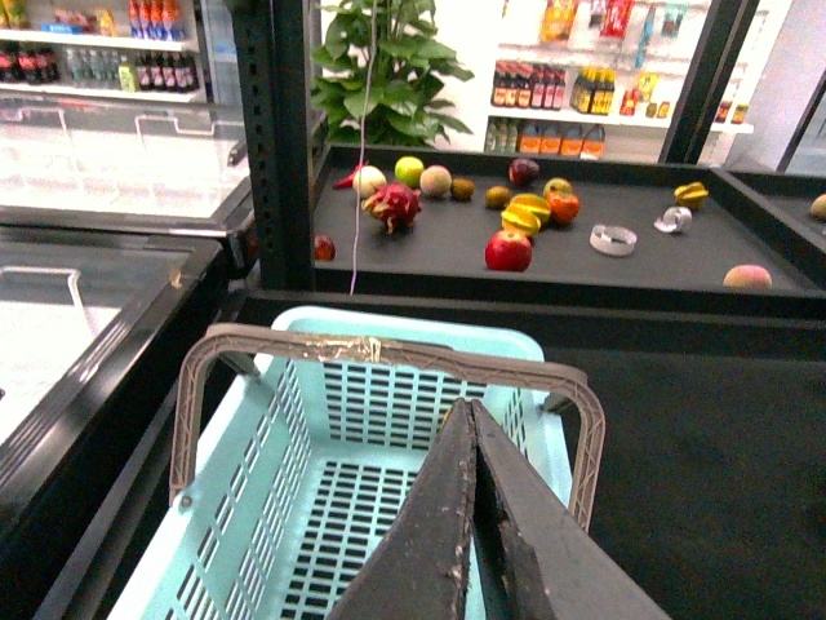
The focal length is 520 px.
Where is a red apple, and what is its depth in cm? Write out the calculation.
Position in the image: (509, 252)
Edge pixels: (485, 250), (531, 250)
Size in the image = 531 - 485 = 46 px
True size ≈ 9.2 cm
Distance from the camera = focal length * true size / size in the image = 520 * 9.2 / 46 = 104.0 cm
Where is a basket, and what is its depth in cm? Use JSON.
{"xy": [316, 439], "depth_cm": 64.5}
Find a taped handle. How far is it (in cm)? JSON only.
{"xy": [227, 339], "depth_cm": 34.4}
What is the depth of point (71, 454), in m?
0.45
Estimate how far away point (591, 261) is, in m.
1.16
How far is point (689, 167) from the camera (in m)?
1.55
